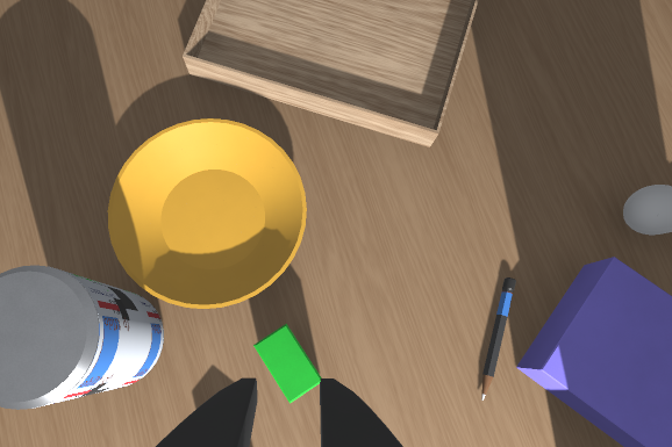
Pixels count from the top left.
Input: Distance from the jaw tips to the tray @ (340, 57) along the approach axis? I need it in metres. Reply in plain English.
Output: The tray: 0.264 meters.
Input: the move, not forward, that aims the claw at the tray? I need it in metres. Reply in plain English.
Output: 0.031 meters right and 0.153 meters up, then it's aligned.
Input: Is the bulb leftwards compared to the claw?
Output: no
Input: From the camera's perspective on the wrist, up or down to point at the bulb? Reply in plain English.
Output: Up from the camera's view.
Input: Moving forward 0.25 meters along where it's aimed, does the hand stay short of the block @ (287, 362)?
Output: no
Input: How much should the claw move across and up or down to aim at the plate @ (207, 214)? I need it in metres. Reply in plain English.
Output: The move is 0.076 meters left and 0.030 meters up.
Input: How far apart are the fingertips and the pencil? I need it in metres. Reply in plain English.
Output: It's 0.214 meters.
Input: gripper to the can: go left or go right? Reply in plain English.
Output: I'm going with left.
